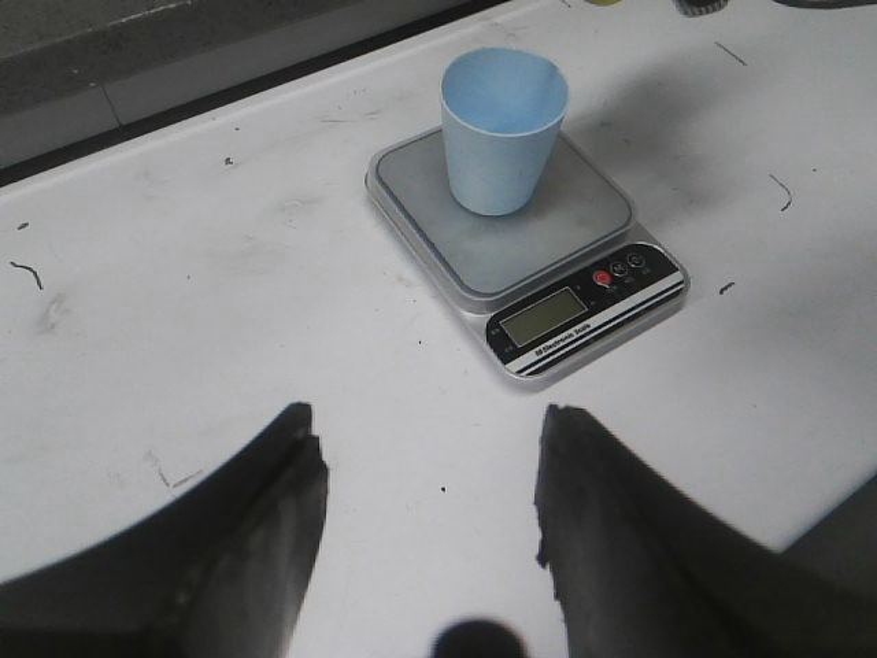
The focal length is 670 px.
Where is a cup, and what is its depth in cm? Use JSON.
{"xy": [503, 95], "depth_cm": 42.3}
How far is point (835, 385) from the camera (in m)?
0.42
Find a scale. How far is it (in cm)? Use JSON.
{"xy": [552, 281], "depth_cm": 43.0}
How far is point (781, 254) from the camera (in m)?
0.48
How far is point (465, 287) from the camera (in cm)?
41.3
